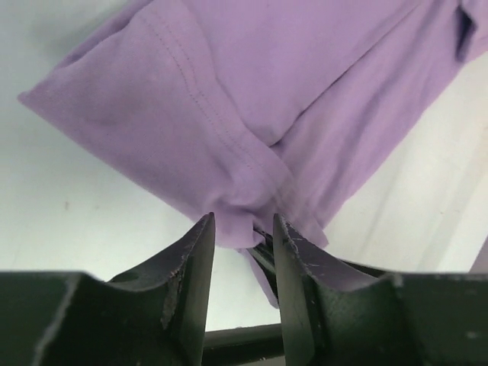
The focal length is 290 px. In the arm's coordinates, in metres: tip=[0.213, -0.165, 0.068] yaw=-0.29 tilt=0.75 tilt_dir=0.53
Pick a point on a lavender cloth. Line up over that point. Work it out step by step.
Lavender cloth: pixel (246, 110)
Where the gripper would land: (200, 189)
Error right in the image ~ 0.036 m
Error up in the image ~ 0.048 m
Image right, in the arm's axes = (cos(yaw), sin(yaw)) = (cos(-0.29), sin(-0.29)) = (0.958, -0.286)
Image up, in the arm's axes = (-sin(yaw), cos(yaw)) = (0.286, 0.958)
Move = error right * image right + error up * image up = 0.036 * (0.958, -0.286) + 0.048 * (0.286, 0.958) = (0.048, 0.036) m
Goal = tip + move = (0.213, -0.165) + (0.048, 0.036) = (0.261, -0.129) m
Distance to move = sqrt(0.048**2 + 0.036**2) = 0.060 m
Lined up already (within 0.02 m)? 0.060 >= 0.02, so no
